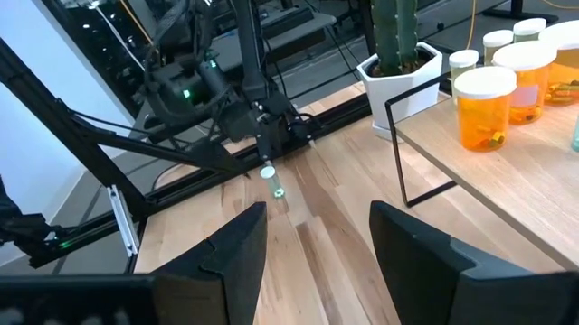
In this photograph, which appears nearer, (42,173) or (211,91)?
(211,91)

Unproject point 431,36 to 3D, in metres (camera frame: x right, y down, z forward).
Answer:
(1.332, -1.238, 2.856)

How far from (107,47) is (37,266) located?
318.6 cm

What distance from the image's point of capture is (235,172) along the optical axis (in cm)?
66.1

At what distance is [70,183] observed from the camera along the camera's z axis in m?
2.81

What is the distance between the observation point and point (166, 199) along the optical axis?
2.176ft

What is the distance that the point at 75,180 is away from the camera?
288.1 cm

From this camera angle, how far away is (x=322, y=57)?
11.730ft

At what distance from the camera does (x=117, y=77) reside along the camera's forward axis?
10.627ft

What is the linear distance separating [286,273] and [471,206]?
276 mm

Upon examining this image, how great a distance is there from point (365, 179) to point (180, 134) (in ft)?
2.19

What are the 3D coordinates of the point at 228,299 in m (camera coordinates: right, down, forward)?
(-0.014, 0.029, 0.062)

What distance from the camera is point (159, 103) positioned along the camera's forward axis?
40.2cm

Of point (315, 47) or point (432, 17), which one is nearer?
point (432, 17)

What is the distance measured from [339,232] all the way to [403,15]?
0.34 m

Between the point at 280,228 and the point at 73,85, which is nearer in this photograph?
the point at 280,228

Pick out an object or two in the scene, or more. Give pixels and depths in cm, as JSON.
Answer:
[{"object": "orange bottles", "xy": [482, 109], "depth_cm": 24.6}]

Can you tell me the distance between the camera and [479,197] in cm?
24.4
